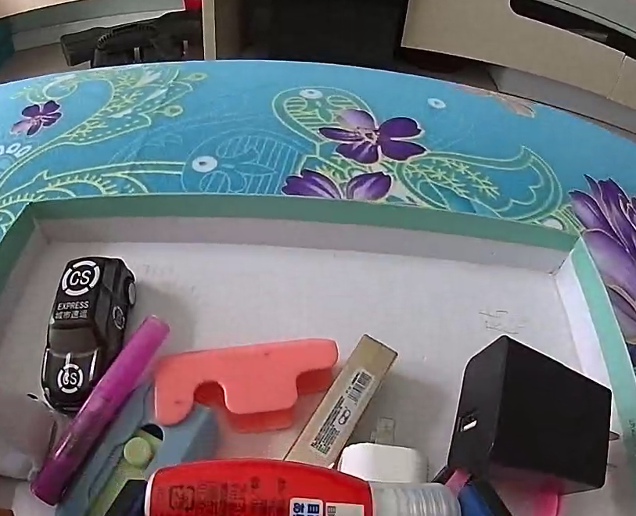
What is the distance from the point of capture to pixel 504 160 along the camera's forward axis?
1.008ft

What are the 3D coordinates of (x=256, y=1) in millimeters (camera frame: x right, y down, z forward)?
(-169, -777, 1282)

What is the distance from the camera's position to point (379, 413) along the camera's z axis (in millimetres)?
183

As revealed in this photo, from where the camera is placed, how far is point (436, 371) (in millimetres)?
198

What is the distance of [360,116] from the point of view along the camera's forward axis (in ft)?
1.061

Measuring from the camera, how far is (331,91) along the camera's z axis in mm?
342

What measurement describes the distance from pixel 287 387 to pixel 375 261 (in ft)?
0.303

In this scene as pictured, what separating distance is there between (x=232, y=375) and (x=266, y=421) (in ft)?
0.069

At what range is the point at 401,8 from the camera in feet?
3.627

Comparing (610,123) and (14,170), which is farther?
(610,123)

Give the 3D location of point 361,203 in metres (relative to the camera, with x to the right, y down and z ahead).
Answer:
(0.020, -0.026, 0.225)

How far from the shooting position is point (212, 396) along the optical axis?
0.168 metres

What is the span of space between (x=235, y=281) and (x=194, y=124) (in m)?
0.138

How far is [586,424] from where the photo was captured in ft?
0.447

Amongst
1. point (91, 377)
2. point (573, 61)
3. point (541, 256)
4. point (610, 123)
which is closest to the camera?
point (91, 377)

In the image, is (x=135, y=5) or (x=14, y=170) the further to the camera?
(x=135, y=5)

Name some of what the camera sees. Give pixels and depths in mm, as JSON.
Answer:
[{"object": "black toy car", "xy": [81, 325], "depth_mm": 171}, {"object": "gold box", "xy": [345, 402], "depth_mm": 164}, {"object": "tray", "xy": [306, 208], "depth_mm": 227}, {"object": "black charger", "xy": [530, 421], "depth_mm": 131}, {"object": "purple marker", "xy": [106, 406], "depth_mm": 157}, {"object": "red bottle", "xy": [259, 512], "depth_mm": 94}]

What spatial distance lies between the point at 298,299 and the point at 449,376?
0.076m
